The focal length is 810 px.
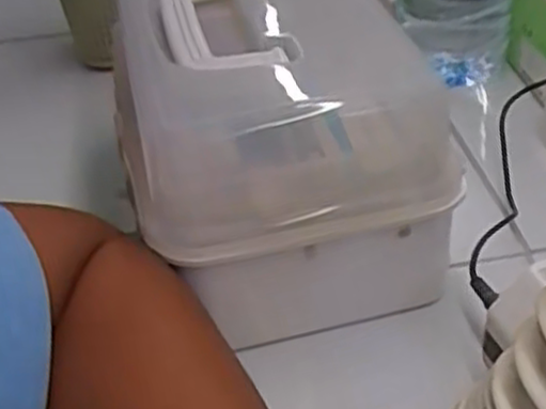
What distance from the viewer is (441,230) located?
38.8 cm

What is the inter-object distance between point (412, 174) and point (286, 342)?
0.358 feet

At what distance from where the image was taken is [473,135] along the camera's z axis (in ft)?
2.075

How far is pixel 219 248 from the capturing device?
363 mm

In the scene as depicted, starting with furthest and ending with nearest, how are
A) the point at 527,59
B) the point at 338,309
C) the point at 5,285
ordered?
the point at 527,59 > the point at 338,309 > the point at 5,285

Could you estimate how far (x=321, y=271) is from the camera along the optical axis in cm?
38.7

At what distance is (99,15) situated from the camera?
71.7 cm

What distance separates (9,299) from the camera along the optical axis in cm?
30.2

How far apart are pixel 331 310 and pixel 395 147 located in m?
0.091

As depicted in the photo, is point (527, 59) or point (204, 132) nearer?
point (204, 132)

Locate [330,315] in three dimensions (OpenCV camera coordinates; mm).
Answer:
(30, 57, 409)

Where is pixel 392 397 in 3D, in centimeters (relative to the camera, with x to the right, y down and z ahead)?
(6.8, 11.0, 45.0)

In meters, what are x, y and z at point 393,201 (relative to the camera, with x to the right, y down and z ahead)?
(0.057, -0.001, 0.376)

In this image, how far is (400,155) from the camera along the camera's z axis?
1.234 ft

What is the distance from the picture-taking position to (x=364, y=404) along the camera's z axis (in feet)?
1.472

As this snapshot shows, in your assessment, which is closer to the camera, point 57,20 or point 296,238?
point 296,238

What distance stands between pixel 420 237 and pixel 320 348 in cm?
8.4

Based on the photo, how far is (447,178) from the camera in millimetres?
380

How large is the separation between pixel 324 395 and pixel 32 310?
187 millimetres

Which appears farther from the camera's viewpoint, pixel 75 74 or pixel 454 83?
pixel 75 74

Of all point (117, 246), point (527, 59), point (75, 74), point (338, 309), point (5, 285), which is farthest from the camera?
point (75, 74)

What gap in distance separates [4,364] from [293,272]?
13.8 cm

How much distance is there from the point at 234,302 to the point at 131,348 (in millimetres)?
91
